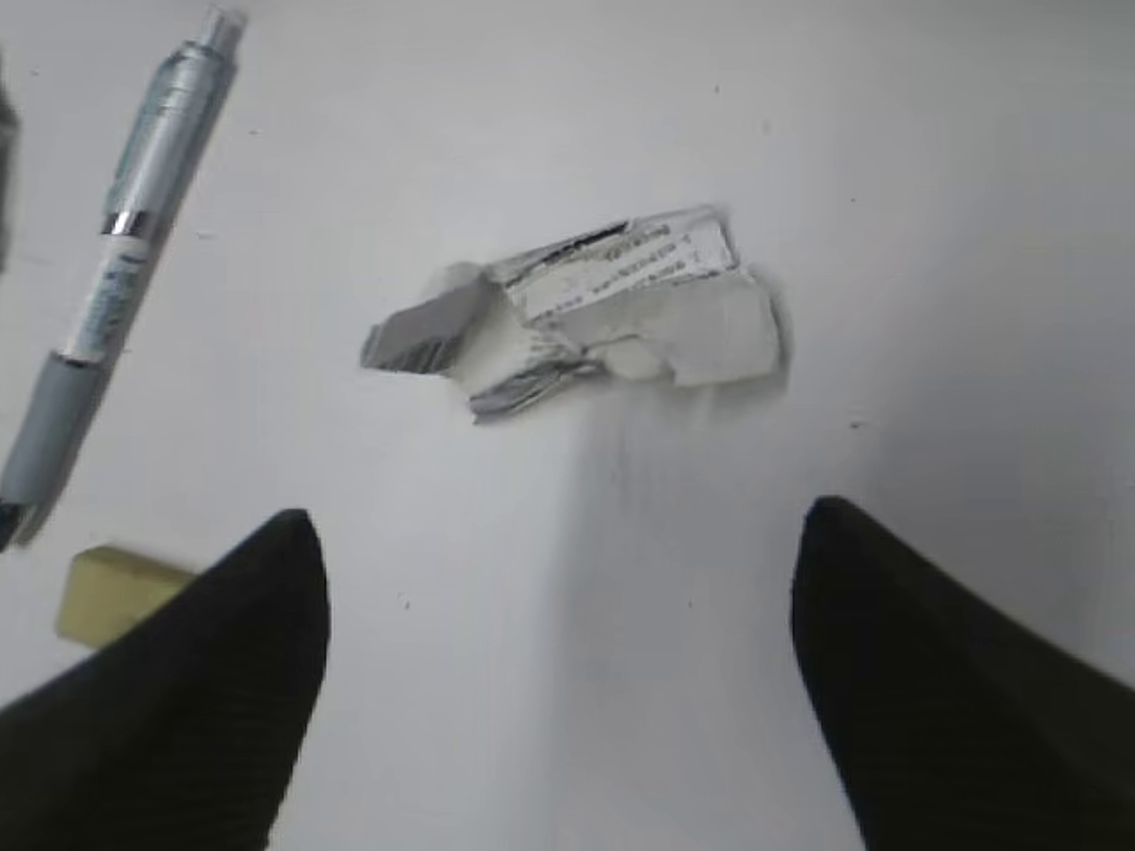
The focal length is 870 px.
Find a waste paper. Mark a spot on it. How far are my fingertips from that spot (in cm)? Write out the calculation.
Where the fingertips would meet: pixel (562, 575), depth: about 12.1 cm
Waste paper: pixel (577, 318), depth: about 20.2 cm
Forward = object depth - fingertip depth = 20.2 - 12.1 = 8.1 cm
Right of the fingertips: about 0.3 cm
Down from the fingertips: about -4.3 cm
Distance = sqrt(forward^2 + right^2 + down^2) = sqrt(8.1^2 + 0.3^2 + (-4.3)^2) = 9.2 cm
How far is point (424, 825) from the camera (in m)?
0.213
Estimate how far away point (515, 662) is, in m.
0.208
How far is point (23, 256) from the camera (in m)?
0.222
